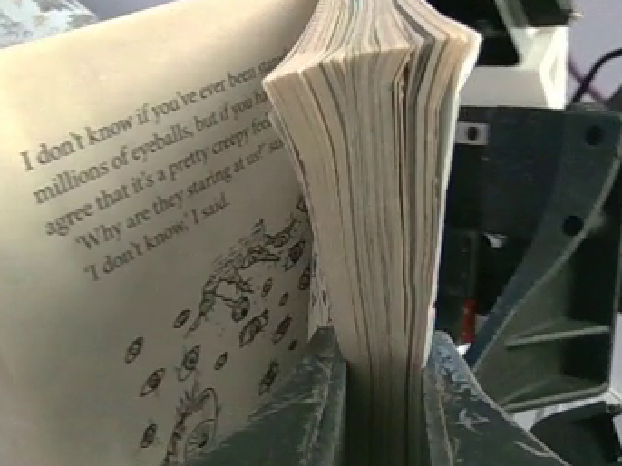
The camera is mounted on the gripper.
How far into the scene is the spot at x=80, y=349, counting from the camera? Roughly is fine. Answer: Approx. 15 centimetres
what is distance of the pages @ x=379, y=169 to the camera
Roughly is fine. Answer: Approx. 12 centimetres
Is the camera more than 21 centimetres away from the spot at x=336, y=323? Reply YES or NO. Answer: NO
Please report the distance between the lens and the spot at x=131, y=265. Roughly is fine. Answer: Approx. 15 centimetres
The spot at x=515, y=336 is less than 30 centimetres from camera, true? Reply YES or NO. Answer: YES
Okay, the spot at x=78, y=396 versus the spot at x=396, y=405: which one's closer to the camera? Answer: The spot at x=396, y=405
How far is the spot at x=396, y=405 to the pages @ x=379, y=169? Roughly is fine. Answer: Approx. 4 centimetres
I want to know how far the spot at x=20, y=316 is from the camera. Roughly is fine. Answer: Approx. 14 centimetres
